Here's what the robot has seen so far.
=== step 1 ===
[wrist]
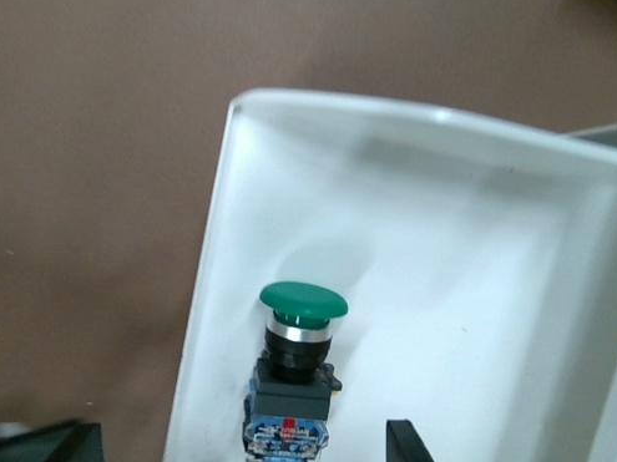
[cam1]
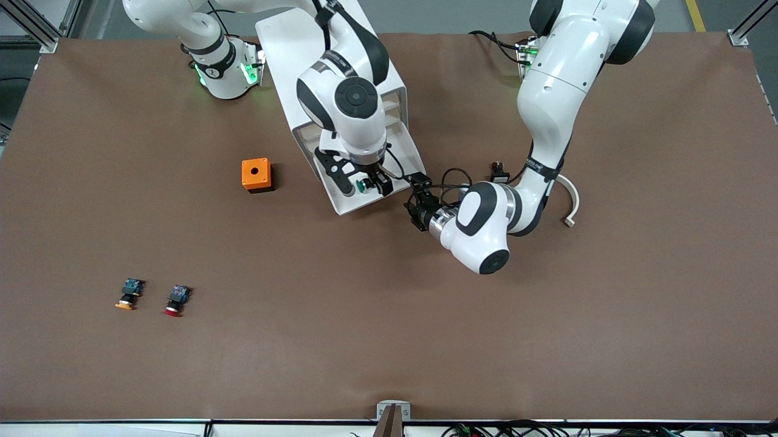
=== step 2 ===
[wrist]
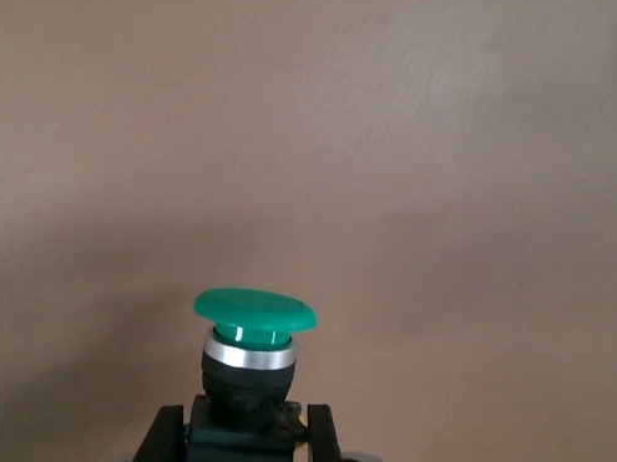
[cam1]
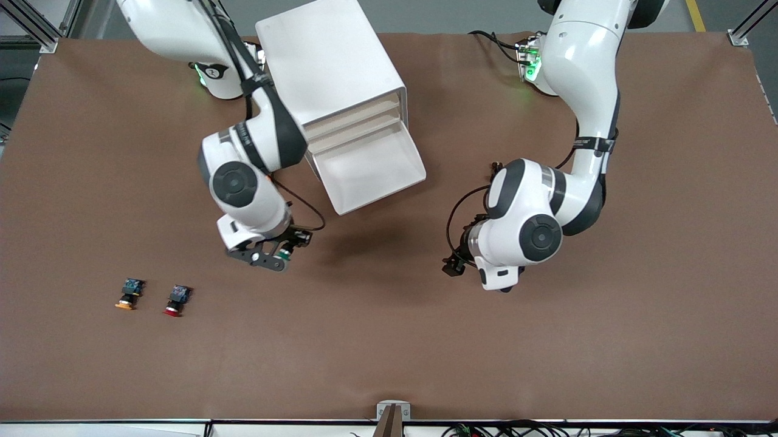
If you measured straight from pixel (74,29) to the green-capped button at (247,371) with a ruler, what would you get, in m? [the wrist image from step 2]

0.238

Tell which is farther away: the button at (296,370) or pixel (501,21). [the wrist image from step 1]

pixel (501,21)

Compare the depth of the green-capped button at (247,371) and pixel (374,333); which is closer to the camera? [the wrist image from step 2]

green-capped button at (247,371)

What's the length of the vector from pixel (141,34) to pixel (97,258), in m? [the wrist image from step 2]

0.136

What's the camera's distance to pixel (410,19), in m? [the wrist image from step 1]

0.308

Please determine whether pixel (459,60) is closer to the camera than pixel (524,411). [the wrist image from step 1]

No

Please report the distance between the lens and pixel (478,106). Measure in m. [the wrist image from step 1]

0.321

